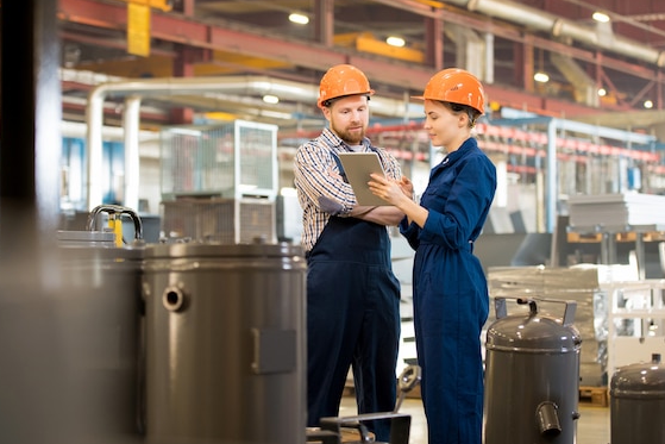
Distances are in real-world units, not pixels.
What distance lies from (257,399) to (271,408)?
5cm

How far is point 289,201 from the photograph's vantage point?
12098mm

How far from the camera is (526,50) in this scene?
830 inches

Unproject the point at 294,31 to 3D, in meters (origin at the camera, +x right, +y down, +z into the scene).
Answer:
(-0.76, -3.80, 21.74)

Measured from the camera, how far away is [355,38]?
788 inches

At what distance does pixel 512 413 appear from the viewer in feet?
15.0

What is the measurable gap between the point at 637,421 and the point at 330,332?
1.46m

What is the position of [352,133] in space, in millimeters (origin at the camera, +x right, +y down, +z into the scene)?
(82, -357, 4416)

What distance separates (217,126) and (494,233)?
3.27 meters

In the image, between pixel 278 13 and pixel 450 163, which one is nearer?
pixel 450 163

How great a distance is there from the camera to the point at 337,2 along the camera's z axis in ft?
68.2

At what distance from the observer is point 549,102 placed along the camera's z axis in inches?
837

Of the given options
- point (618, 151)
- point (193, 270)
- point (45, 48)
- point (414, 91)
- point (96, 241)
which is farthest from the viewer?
point (414, 91)

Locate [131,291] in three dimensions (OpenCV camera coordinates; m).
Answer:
(-0.51, 0.18, 2.78)

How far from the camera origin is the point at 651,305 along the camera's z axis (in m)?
9.48

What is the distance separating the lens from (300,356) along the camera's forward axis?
2785 millimetres

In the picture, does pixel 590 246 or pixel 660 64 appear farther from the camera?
pixel 660 64

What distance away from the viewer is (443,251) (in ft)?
13.6

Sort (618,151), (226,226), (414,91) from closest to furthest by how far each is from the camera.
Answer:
(226,226)
(618,151)
(414,91)

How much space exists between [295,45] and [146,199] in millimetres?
3257

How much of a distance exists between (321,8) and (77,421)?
48.9ft

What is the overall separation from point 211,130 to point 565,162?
675 centimetres

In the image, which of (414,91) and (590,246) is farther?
(414,91)
